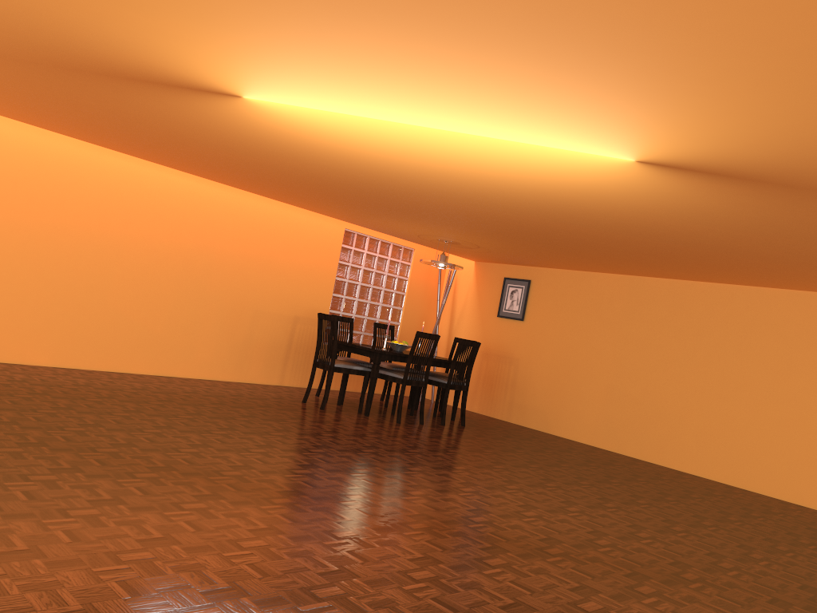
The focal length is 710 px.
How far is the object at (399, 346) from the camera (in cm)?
669.0
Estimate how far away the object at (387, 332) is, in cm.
645.0
